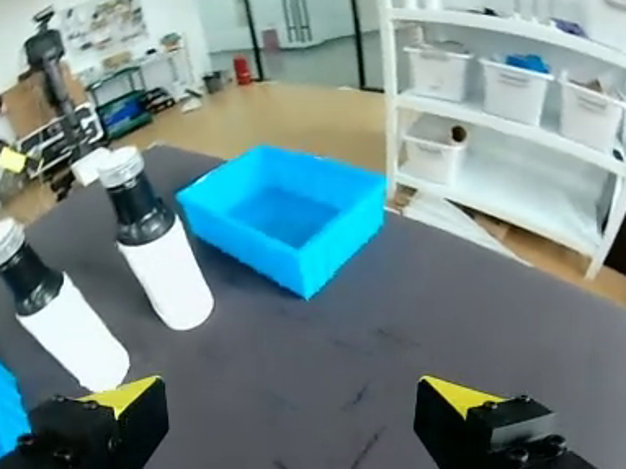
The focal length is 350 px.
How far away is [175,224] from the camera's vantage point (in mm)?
298

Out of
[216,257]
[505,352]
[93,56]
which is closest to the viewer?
[505,352]

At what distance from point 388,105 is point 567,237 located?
101.2 cm

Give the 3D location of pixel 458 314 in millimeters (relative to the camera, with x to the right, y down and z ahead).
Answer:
(151, 80, 328)

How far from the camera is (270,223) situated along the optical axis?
48.1 cm

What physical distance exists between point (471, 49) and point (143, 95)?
146.87 inches

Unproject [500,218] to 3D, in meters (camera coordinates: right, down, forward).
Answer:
(0.858, -0.089, 1.419)

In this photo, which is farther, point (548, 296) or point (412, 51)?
point (412, 51)

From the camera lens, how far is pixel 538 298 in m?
0.33

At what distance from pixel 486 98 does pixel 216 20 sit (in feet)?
14.17

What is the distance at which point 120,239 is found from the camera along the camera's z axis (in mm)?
282

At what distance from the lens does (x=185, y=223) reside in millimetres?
516

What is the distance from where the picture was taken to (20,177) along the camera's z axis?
8.985 feet

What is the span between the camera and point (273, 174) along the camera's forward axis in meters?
0.54

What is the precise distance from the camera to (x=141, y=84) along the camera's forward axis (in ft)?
12.38

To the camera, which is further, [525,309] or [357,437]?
[525,309]

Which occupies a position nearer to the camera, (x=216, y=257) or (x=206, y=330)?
(x=206, y=330)

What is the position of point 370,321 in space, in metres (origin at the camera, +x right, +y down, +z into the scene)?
(0.058, 0.087, 0.338)

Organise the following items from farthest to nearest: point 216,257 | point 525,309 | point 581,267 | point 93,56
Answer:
point 93,56, point 581,267, point 216,257, point 525,309

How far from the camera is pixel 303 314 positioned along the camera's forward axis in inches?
13.95

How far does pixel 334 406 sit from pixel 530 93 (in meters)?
1.30

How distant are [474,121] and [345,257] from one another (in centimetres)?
117.8

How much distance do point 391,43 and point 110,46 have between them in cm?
388.3
